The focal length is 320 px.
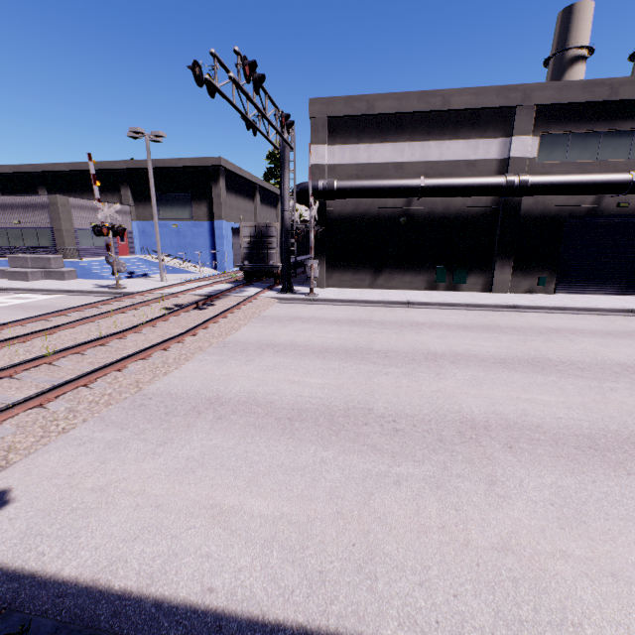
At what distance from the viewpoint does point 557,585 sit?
121 inches

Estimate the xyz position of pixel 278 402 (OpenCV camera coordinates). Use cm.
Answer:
(-81, 175, 654)

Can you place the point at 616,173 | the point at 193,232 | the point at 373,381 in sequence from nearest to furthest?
the point at 373,381 → the point at 616,173 → the point at 193,232

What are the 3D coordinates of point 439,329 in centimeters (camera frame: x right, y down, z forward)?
(459, 47, 1200)

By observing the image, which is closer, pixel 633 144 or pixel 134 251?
pixel 633 144

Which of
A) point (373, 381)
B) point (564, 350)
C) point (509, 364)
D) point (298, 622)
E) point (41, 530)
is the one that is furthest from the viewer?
point (564, 350)

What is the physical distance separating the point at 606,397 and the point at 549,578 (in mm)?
5463

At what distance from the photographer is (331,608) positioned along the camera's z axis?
2.87m

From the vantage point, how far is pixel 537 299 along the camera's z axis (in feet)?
56.1

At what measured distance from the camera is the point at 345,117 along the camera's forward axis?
1838cm

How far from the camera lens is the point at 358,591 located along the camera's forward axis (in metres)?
3.01

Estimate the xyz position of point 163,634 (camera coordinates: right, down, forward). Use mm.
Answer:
(-1298, 2668, 2672)

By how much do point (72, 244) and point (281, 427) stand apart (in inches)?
1177

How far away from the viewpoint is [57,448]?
5.04m

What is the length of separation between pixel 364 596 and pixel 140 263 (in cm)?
3262

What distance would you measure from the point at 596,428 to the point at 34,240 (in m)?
36.8

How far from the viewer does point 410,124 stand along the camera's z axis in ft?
58.7

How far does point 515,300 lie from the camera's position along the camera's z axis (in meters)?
16.8

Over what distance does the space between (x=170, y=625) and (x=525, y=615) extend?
3.12 metres

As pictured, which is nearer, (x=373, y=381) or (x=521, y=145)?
(x=373, y=381)

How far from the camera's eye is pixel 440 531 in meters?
3.64

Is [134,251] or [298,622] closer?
[298,622]

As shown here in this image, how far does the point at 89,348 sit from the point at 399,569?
32.2 feet
